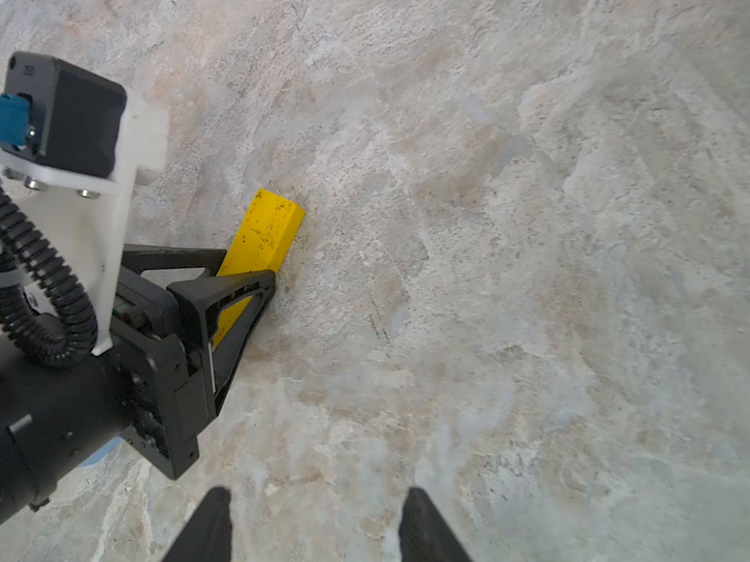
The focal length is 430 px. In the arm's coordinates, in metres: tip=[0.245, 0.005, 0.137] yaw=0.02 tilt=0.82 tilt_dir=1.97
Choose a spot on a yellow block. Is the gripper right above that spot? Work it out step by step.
Yellow block: pixel (276, 215)
Going straight down, the gripper lands at: (418, 452)
Offset right in the image: about -0.073 m
Offset up in the image: about 0.120 m
Image right, in the arm's axes = (cos(yaw), sin(yaw)) = (cos(0.02), sin(0.02)) = (1.000, 0.020)
Image up, in the arm's axes = (-sin(yaw), cos(yaw)) = (-0.020, 1.000)
Move = offset right * image right + offset up * image up = -0.073 * (1.000, 0.020) + 0.120 * (-0.020, 1.000) = (-0.075, 0.119) m
Target = tip + move = (0.245, 0.005) + (-0.075, 0.119) = (0.170, 0.124) m
Distance to move = sqrt((-0.075)^2 + 0.119^2) = 0.141 m
Lined up (within 0.02 m)? 0.141 >= 0.02, so no
